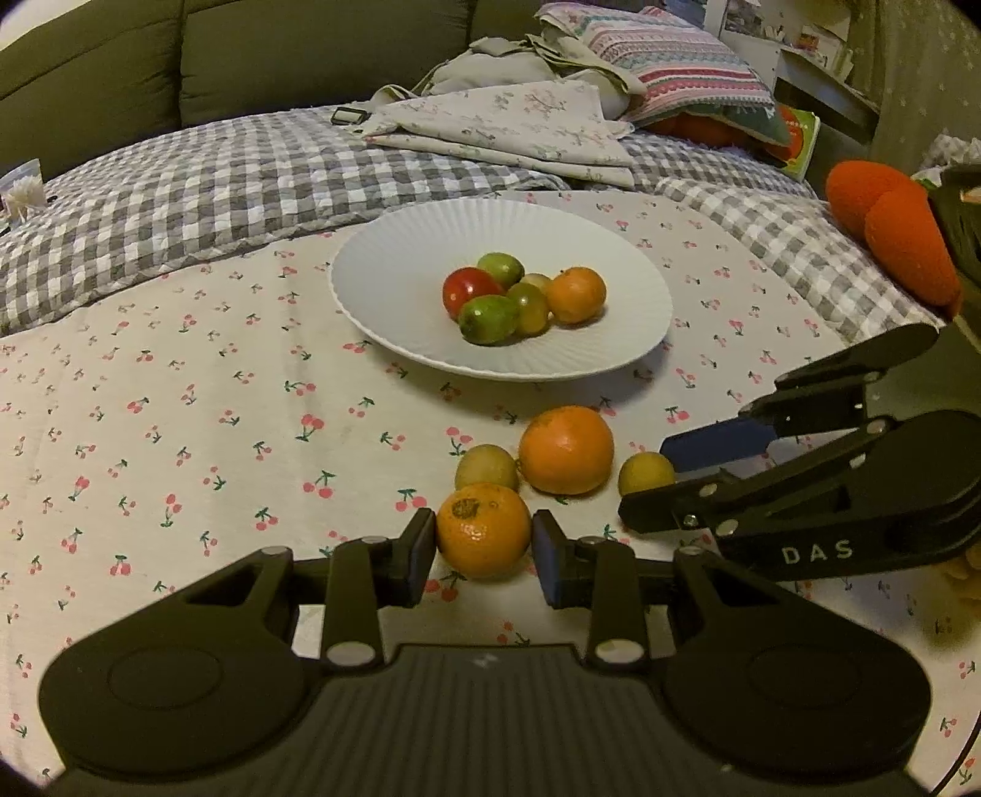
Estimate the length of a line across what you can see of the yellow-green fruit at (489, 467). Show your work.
Real size ≈ 2.6 cm
Edge pixels: (457, 466), (517, 469)
Apparent size = √((517 - 457)² + (469 - 466)²) = 60 px
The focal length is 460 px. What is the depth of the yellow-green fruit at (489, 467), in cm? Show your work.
Depth = focal length × real size / apparent size = 460 × 2.6 / 60 = 19.9 cm
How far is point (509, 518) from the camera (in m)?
0.149
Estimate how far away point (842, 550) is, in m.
0.085
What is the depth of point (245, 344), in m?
0.264
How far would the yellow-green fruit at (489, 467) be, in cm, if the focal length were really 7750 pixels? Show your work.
Depth = focal length × real size / apparent size = 7750 × 2.6 / 60 = 335.8 cm
